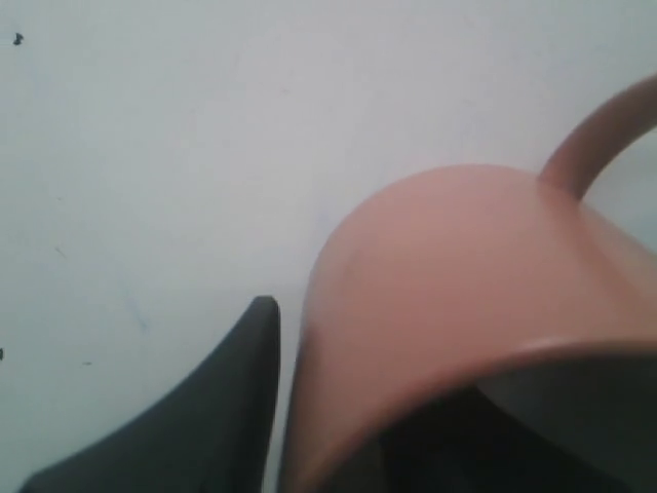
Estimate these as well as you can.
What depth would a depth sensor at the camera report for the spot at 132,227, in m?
Roughly 0.140 m.

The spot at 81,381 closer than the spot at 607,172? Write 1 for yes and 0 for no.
0

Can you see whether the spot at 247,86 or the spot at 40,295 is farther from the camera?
Probably the spot at 40,295.

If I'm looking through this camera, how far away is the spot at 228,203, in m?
It's roughly 0.136 m from the lens.

